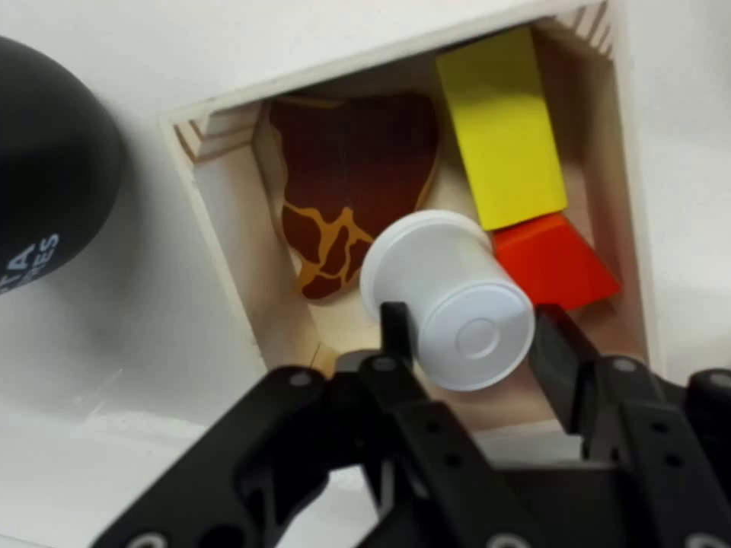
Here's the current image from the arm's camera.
Suppose the planner mirrors the frame horizontally. Which side, left or right, holds the yellow block at 489,69?
left
Coming at the red block at 550,261 from the same side as the brown toy steak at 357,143: is that the right or left in the camera image?
left
From the viewpoint of someone looking back toward the camera, is the yellow block at 489,69 right of the brown toy steak?
no
Suppose you tipped the photo onto its side so its top edge faced right. Which of the yellow block at 489,69 or the red block at 550,261 would sit nearer the left edge?
the red block
If this image were projected onto a thin translucent screen, which side of the white cup would the red block at 550,261 seem to be on, left or right, to someone standing beside the projector?
right
